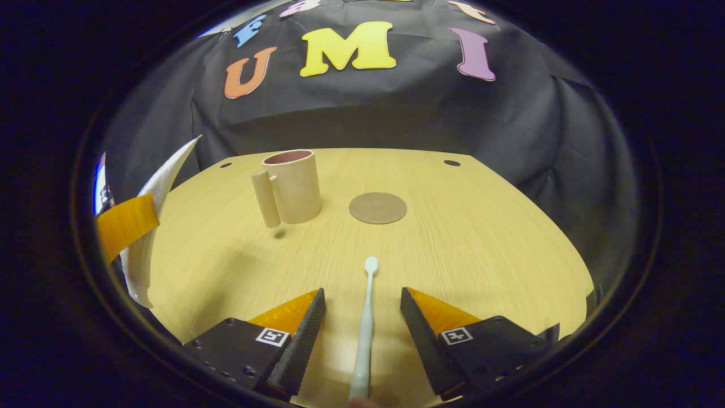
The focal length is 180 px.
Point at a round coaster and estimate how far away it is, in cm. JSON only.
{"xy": [376, 207], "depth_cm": 29.8}
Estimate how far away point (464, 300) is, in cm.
14.3
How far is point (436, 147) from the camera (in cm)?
60.4
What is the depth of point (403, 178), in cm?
40.6
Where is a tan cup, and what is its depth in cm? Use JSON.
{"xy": [285, 182], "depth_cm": 22.7}
